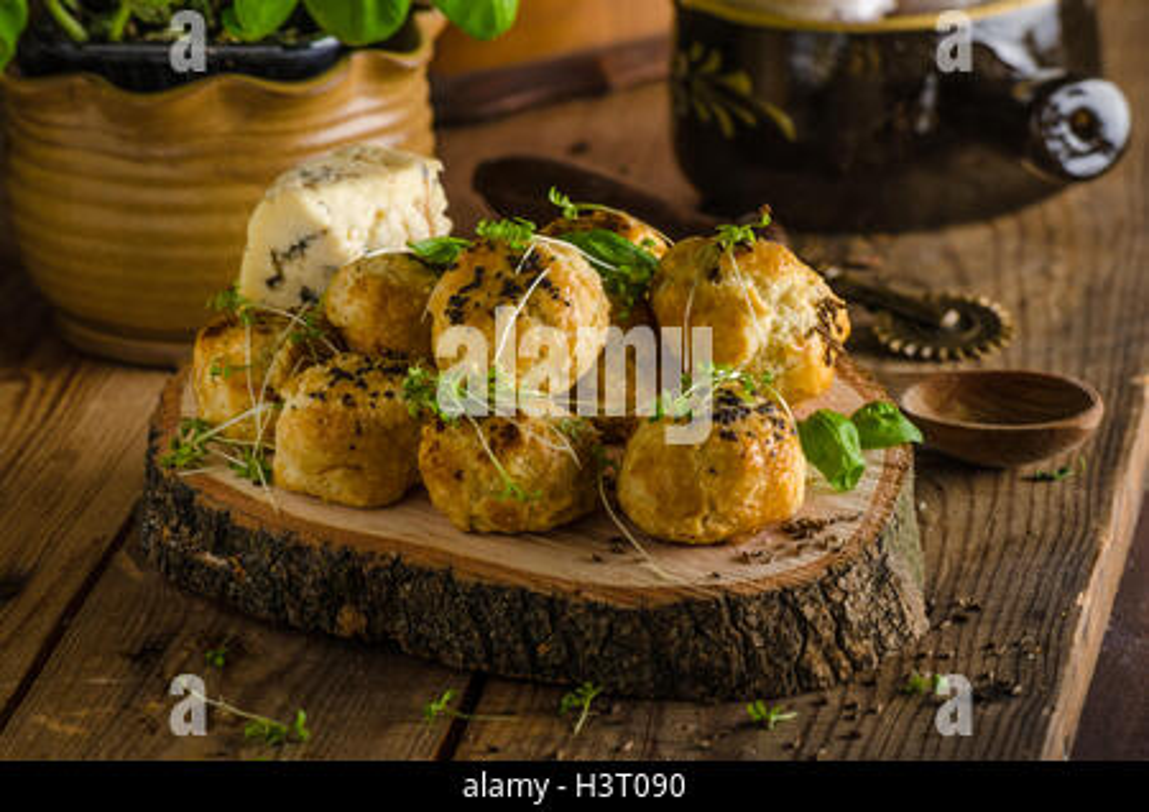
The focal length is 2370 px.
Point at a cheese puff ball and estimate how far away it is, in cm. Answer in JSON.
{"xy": [754, 310], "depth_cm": 72.5}
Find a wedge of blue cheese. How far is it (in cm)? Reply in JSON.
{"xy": [338, 220], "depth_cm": 77.4}
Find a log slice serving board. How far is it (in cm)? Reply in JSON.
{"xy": [563, 575], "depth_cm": 69.0}
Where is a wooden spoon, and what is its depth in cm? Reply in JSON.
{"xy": [1002, 414], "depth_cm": 82.6}
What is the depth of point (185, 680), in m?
0.713
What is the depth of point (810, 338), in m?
0.737
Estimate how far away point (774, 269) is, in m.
0.730
